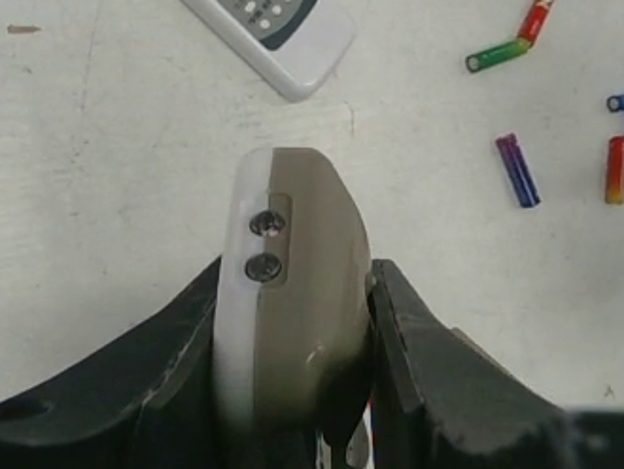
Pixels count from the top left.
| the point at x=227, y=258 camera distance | 108 millimeters |
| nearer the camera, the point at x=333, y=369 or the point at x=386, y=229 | the point at x=333, y=369 |
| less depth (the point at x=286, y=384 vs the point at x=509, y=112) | the point at x=286, y=384 |
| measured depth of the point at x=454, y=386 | 84 millimeters |
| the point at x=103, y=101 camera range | 311 millimeters |
